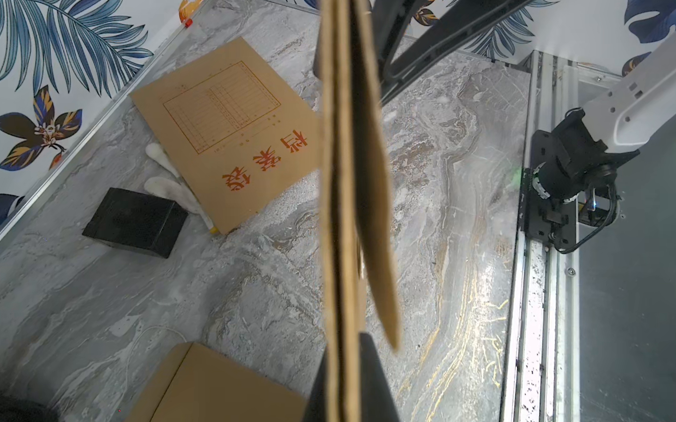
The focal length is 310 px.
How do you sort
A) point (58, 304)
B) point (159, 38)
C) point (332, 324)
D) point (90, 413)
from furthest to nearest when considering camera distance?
point (159, 38)
point (58, 304)
point (90, 413)
point (332, 324)

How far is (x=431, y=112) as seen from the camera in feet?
1.86

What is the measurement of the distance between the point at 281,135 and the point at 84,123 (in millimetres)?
343

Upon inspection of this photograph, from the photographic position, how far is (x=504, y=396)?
40.6 cm

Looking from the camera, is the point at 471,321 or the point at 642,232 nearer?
the point at 471,321

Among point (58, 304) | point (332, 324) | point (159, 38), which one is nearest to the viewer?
point (332, 324)

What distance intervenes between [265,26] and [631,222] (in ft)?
2.48

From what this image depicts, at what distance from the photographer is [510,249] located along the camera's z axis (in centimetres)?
47.2

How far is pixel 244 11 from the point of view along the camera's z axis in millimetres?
669

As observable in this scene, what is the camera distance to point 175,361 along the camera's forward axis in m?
0.42

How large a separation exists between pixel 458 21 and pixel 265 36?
2.012 feet

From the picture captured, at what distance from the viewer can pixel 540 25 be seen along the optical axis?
579 mm

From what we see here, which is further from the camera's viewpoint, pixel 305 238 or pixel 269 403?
pixel 305 238

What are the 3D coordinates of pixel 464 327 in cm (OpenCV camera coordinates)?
(17.1, 14.4, 43.4)

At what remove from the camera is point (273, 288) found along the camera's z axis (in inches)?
17.96

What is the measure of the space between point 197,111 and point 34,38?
0.725 ft

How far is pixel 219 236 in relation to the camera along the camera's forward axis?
0.48 m

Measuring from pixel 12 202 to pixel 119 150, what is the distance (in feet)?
0.52

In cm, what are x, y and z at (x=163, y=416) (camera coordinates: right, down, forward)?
(-20.0, 21.9, 40.1)

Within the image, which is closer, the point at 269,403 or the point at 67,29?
the point at 269,403

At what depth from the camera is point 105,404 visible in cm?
40.9

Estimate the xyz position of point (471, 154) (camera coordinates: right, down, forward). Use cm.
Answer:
(23.6, -9.5, 53.4)
